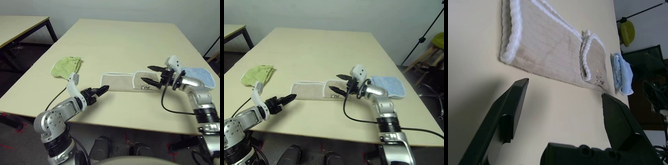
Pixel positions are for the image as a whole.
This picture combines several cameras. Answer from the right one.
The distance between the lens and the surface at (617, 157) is 61mm.
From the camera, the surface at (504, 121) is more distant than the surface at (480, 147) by 22mm.
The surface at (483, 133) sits 76mm from the camera.
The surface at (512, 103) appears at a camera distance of 96mm.
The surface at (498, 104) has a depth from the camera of 95mm.
